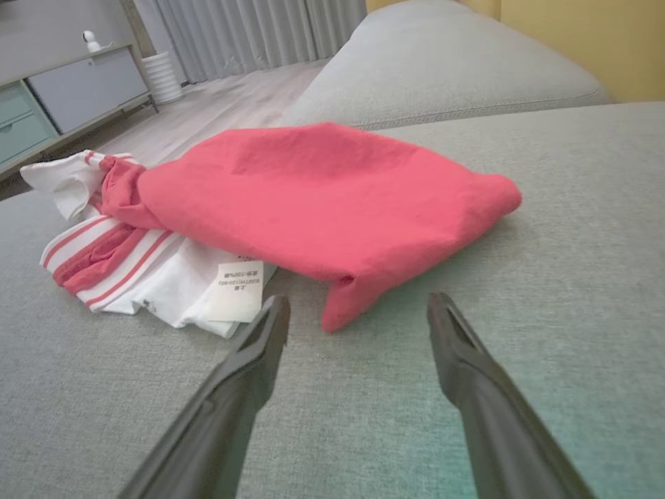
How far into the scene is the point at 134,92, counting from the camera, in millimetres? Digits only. 2656
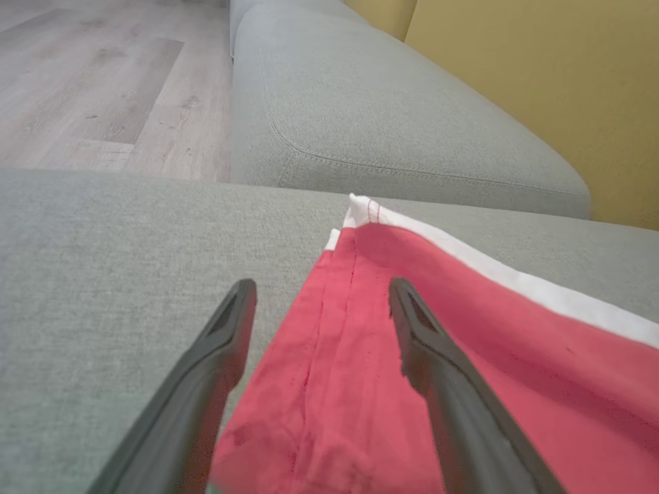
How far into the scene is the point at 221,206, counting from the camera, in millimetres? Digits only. 208
